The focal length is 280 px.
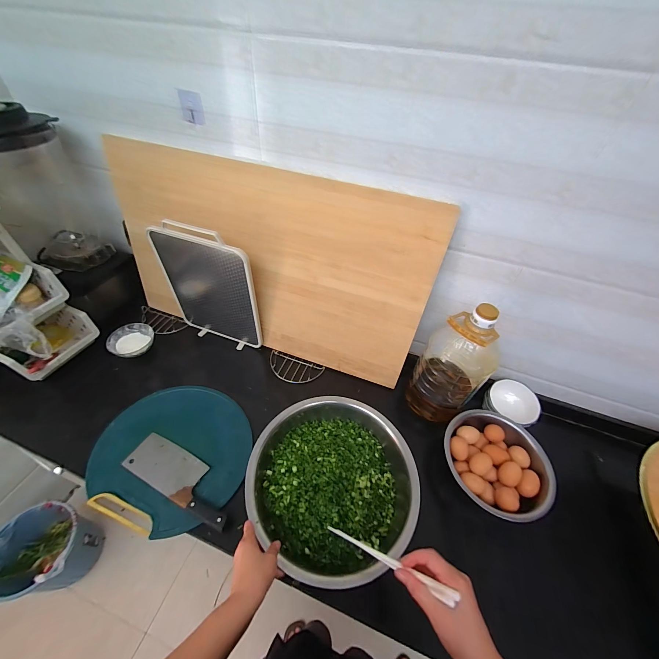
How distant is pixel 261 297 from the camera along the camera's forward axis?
823mm

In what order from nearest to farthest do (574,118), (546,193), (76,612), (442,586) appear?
(442,586) → (574,118) → (546,193) → (76,612)

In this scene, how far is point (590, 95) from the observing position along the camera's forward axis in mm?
404

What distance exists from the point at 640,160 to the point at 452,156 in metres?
0.267

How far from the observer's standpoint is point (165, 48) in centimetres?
55.4

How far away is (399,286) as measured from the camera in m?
0.666

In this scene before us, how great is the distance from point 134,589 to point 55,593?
23.9 centimetres

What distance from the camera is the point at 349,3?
1.407 ft

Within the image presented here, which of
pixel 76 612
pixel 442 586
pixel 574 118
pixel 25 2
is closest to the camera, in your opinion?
pixel 442 586

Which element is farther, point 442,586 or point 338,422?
point 338,422

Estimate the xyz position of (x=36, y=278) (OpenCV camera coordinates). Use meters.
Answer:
(-0.740, -0.129, 0.713)

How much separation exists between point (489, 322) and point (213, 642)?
64.0cm

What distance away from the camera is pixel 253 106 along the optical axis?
57.4 centimetres

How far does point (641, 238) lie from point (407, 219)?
1.297ft

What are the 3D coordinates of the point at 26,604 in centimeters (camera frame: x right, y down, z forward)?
(-101.7, 92.2, 94.6)

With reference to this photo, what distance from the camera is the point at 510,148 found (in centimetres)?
47.2

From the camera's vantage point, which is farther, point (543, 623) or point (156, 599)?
point (156, 599)

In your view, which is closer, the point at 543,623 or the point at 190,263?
the point at 543,623

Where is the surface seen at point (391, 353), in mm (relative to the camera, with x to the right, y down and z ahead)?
(170, 67, 771)

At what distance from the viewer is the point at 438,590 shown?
0.350 metres

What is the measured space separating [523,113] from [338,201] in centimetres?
33.0

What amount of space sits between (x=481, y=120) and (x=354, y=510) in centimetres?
72.4

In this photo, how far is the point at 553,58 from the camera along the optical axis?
1.273 ft
